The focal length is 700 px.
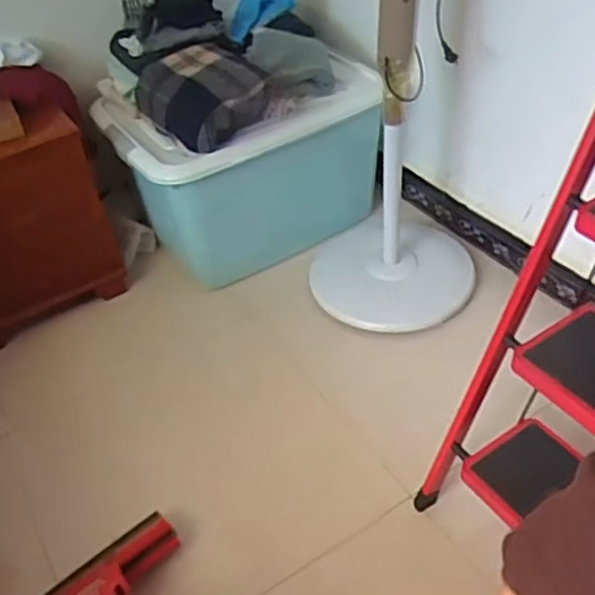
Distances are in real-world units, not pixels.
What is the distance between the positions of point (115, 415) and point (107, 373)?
9.7 centimetres

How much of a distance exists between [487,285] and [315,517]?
2.160 feet

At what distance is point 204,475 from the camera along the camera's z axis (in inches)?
54.74

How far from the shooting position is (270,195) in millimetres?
1759

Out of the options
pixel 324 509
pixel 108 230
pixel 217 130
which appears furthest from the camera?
pixel 108 230

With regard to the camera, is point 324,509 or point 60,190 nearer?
point 324,509

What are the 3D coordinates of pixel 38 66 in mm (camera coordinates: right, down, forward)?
(-570, -507, 1537)

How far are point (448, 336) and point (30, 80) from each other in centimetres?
106.0

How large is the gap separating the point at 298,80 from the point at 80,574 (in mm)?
1113

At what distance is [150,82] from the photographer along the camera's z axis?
1.504 meters

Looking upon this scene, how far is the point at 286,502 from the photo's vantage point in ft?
4.424

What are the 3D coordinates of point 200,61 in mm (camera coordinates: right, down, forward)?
(-207, -502, 1493)

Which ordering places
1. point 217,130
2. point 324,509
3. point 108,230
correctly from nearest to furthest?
point 324,509 → point 217,130 → point 108,230

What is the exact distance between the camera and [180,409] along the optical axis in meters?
1.515

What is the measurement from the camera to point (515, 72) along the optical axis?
148.8 centimetres

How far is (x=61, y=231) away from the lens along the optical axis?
1.569 m

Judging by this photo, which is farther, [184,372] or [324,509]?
[184,372]

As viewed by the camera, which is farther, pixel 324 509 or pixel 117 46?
pixel 117 46

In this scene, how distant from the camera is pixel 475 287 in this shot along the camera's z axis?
1608 mm

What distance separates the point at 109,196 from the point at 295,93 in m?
0.531

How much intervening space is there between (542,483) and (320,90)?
994 millimetres

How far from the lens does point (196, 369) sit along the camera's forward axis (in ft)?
5.127

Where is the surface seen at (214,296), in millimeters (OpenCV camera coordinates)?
(-204, -3, 1711)
